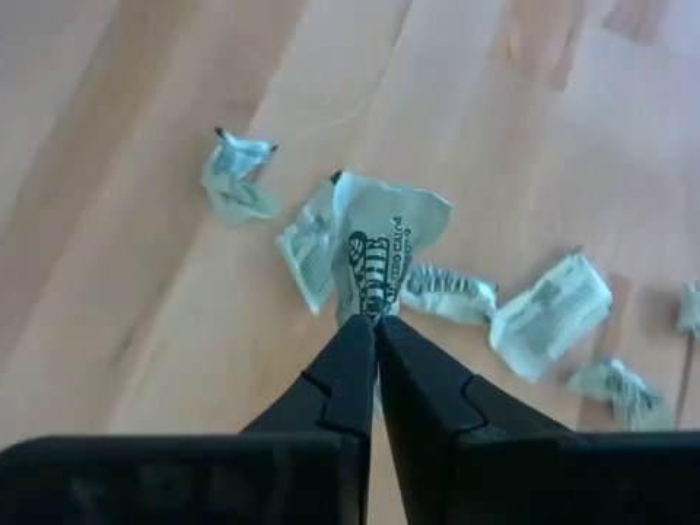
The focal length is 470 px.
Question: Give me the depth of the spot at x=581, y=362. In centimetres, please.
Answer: Approximately 20.8 centimetres

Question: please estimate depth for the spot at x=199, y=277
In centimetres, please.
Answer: Approximately 19.0 centimetres

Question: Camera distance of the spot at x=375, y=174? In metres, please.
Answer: Approximately 0.211 metres

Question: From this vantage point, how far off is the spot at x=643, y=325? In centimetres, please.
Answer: Approximately 21.7 centimetres

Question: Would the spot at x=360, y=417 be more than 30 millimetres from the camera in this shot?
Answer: Yes

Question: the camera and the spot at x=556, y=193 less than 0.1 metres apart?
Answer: No

